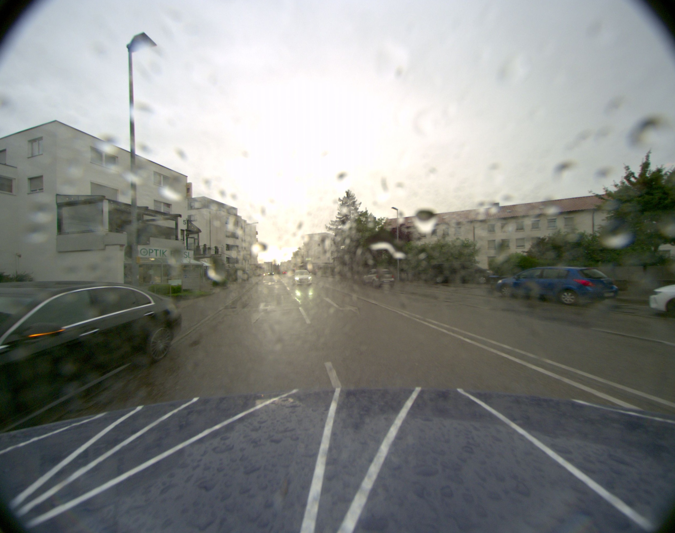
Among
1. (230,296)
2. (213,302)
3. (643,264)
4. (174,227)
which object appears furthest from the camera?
(174,227)

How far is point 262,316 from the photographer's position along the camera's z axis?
8675 millimetres

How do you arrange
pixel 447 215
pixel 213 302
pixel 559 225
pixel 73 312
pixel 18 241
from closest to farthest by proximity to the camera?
1. pixel 73 312
2. pixel 213 302
3. pixel 18 241
4. pixel 559 225
5. pixel 447 215

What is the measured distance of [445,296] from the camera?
13.7m

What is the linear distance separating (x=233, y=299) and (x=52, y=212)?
16895 mm

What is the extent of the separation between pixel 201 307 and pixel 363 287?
12.7m

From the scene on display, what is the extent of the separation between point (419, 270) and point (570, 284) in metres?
17.1

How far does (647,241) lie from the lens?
17.6 metres

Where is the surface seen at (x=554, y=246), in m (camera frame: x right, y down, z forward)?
(18.54, -1.95, 20.37)

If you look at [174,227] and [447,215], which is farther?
[447,215]

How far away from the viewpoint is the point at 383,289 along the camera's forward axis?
1738 cm

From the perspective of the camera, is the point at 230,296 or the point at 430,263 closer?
the point at 230,296

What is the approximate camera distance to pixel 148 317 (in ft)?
13.7

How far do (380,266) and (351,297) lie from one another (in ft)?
59.4

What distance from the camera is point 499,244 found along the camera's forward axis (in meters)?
38.0

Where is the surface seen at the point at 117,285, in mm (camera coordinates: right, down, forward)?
(-14917, 1082, 15968)

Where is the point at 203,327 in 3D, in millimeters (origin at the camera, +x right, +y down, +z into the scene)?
(-4247, 1827, 7435)

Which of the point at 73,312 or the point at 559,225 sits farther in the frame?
the point at 559,225

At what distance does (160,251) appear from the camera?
61.2 feet

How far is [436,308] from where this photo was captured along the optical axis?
380 inches

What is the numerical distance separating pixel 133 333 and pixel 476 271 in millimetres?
22927

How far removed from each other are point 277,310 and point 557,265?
23.1 meters

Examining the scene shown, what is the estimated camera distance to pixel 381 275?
18130 mm
